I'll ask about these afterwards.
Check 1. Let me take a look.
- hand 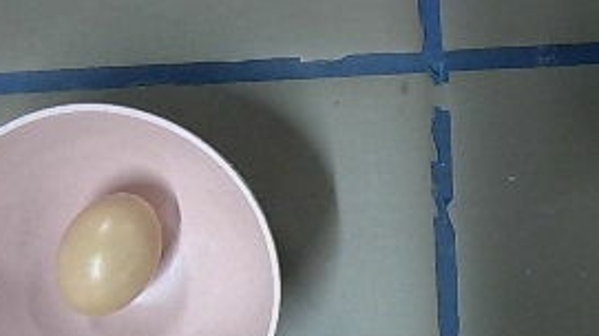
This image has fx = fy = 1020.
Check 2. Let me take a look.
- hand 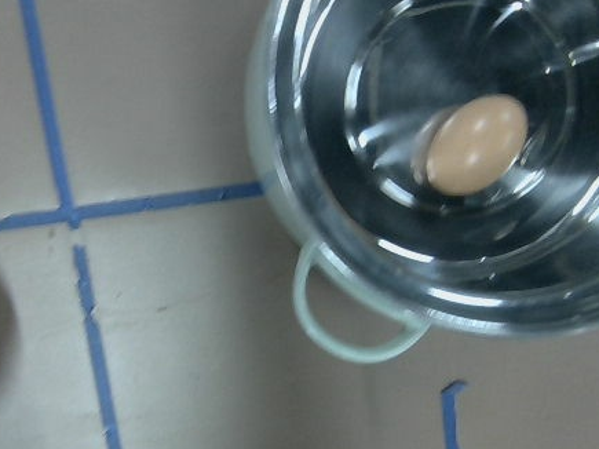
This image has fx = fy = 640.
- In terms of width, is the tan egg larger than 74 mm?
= No
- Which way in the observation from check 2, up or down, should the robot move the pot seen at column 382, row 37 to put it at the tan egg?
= down
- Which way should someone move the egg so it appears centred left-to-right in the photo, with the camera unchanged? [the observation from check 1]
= right
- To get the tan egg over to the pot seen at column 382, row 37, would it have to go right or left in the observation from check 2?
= left
